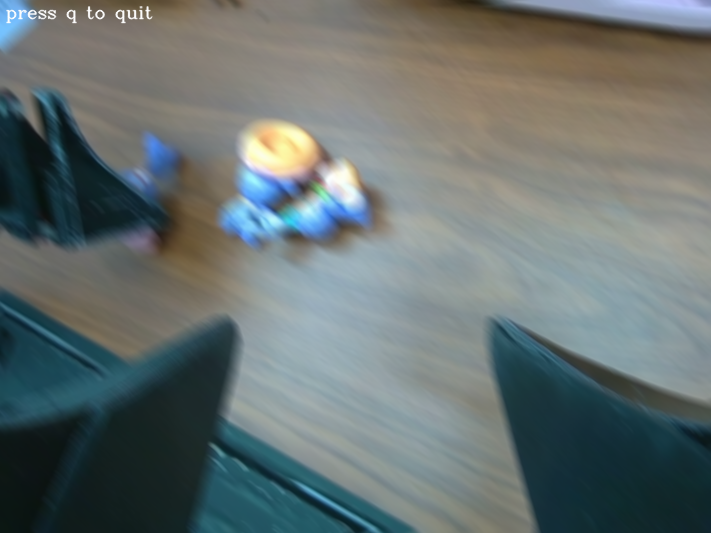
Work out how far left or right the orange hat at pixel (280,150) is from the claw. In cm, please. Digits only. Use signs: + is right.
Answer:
-6.2
